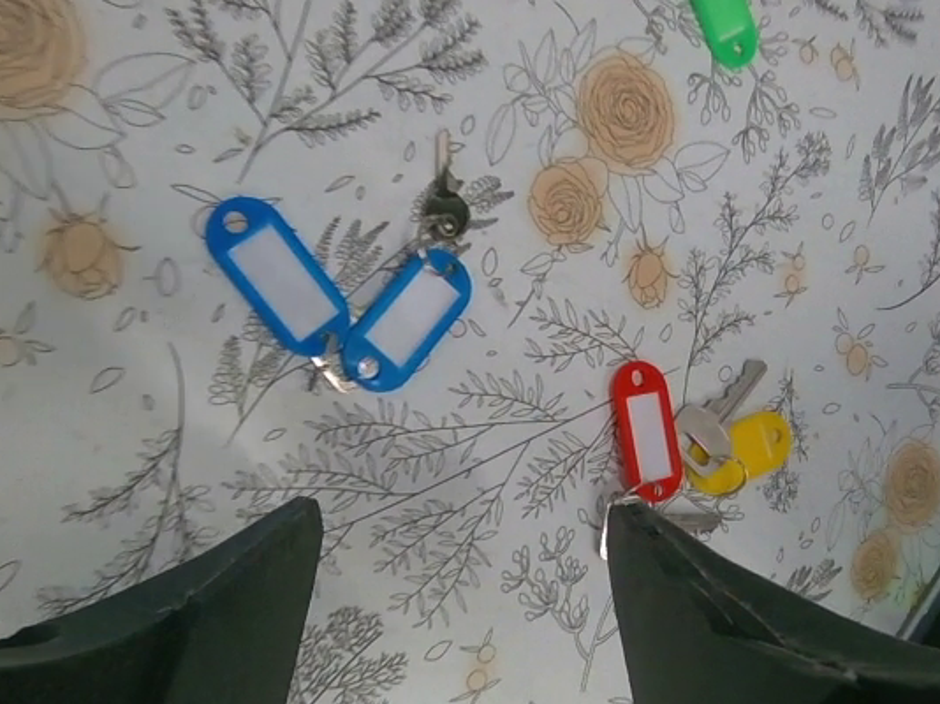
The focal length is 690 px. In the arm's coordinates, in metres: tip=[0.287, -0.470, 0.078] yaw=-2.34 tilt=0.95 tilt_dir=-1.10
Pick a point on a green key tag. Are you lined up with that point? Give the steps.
Green key tag: at (729, 27)
Going straight down, the gripper lands at: (380, 493)
Error right in the image ~ 0.126 m
Error up in the image ~ 0.164 m
Image right, in the arm's axes = (cos(yaw), sin(yaw)) = (cos(-2.34), sin(-2.34)) = (-0.696, -0.718)
Image up, in the arm's axes = (-sin(yaw), cos(yaw)) = (0.718, -0.696)
Move = error right * image right + error up * image up = 0.126 * (-0.696, -0.718) + 0.164 * (0.718, -0.696) = (0.030, -0.205) m
Target = tip + move = (0.287, -0.470) + (0.030, -0.205) = (0.317, -0.675) m
Length of the move = sqrt(0.030**2 + (-0.205)**2) = 0.207 m
Lined up (within 0.02 m)? 0.207 >= 0.02, so no
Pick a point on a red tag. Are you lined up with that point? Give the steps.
Red tag: at (639, 391)
Going straight down, the gripper lands at: (380, 493)
Error right in the image ~ 0.089 m
Error up in the image ~ 0.032 m
Image right, in the arm's axes = (cos(yaw), sin(yaw)) = (cos(-2.34), sin(-2.34)) = (-0.696, -0.718)
Image up, in the arm's axes = (-sin(yaw), cos(yaw)) = (0.718, -0.696)
Move = error right * image right + error up * image up = 0.089 * (-0.696, -0.718) + 0.032 * (0.718, -0.696) = (-0.039, -0.086) m
Target = tip + move = (0.287, -0.470) + (-0.039, -0.086) = (0.248, -0.556) m
Length of the move = sqrt((-0.039)**2 + (-0.086)**2) = 0.094 m
Lined up (within 0.02 m)? 0.094 >= 0.02, so no
